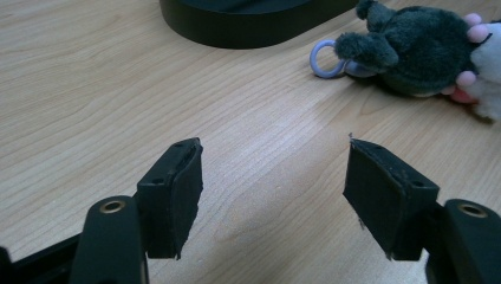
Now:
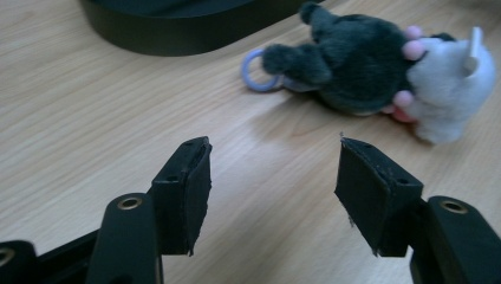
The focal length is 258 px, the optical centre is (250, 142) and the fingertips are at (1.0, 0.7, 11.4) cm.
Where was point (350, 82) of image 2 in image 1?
[417, 64]
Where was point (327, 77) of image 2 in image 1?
[396, 60]
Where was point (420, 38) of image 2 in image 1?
[481, 24]
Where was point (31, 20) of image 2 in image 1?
[120, 22]
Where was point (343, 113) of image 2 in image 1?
[404, 95]
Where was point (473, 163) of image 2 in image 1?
out of view
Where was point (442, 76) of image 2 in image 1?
out of view
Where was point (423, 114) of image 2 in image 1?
[485, 92]
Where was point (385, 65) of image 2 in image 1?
[451, 48]
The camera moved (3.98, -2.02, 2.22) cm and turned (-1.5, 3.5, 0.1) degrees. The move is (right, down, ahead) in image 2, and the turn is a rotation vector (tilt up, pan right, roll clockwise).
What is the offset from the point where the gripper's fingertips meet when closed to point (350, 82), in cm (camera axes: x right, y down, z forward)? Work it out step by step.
Same point in image 1: (417, 64)
Lens distortion: small
Corrected for the turn = (417, 64) rotated by (1.5, -3.5, -0.1) degrees = (397, 59)
Disparity in x = 397 - 350 = 47 px
Pixels from centre = 397 - 250 = 147 px
Depth = (focal length * move right - pixels from centre * move ahead) / disparity = (258 * 3.98 - 147 * 2.22) / 47 = (1026.84 - 326.34) / 47 = 700.5 / 47 = 14.9 cm
Right of the camera = (x - centre x) * depth / focal length = (350 - 250) * 14.9 / 258 = 5.8 cm
Down from the camera = (y - centre y) * depth / focal length = (82 - 142) * 14.9 / 258 = -3.5 cm
Offset = (right, down, depth) - fingertips = (5.8, -3.5, 14.9) - (1.0, 0.7, 11.4) = (4.8, -4.2, 3.5) cm
Between the fingers? no
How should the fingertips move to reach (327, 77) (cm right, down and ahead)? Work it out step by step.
Same point in image 1: (396, 60)
Lens distortion: small
Corrected for the turn = (396, 60) rotated by (1.5, -3.5, -0.1) degrees = (377, 55)
Disparity in x = 377 - 327 = 50 px
Pixels from centre = 377 - 250 = 127 px
Depth = (focal length * move right - pixels from centre * move ahead) / disparity = (258 * 3.98 - 127 * 2.22) / 50 = (1026.84 - 281.94) / 50 = 744.9 / 50 = 14.9 cm
Right of the camera = (x - centre x) * depth / focal length = (327 - 250) * 14.9 / 258 = 4.4 cm
Down from the camera = (y - centre y) * depth / focal length = (77 - 142) * 14.9 / 258 = -3.8 cm
Offset = (right, down, depth) - fingertips = (4.4, -3.8, 14.9) - (1.0, 0.7, 11.4) = (3.4, -4.5, 3.5) cm
Between the fingers? no
